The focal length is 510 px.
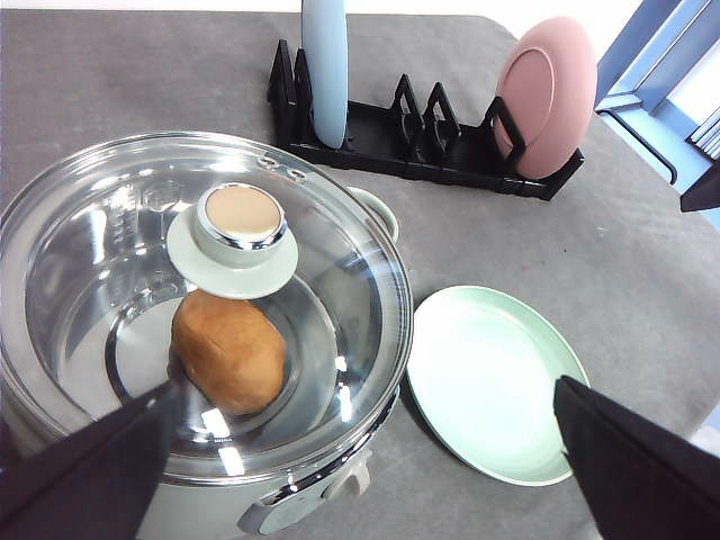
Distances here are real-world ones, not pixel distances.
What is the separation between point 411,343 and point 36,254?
0.227 meters

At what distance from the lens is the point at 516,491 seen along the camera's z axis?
453mm

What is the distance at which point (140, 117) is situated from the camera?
0.562 m

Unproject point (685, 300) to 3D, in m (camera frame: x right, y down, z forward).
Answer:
(0.436, 0.045, 0.721)

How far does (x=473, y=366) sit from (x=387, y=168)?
27.5 centimetres

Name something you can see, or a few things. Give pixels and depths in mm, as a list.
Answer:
- potato [227,352]: 324 mm
- lid knob [239,219]: 267 mm
- pink plate [546,95]: 631 mm

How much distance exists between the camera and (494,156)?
2.460ft

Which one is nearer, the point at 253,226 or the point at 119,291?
the point at 253,226

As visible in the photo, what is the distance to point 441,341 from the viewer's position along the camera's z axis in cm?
52.3

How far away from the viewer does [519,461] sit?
46.8 cm

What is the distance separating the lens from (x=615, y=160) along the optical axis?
0.910 metres

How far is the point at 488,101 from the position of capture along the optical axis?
874mm

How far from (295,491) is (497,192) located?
54.7cm

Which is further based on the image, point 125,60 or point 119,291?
point 125,60

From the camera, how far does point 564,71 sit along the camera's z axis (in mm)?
602

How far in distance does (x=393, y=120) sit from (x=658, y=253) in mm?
444

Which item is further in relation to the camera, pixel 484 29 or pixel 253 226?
pixel 484 29

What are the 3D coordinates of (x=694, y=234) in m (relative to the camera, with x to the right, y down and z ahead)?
(0.525, -0.057, 0.843)
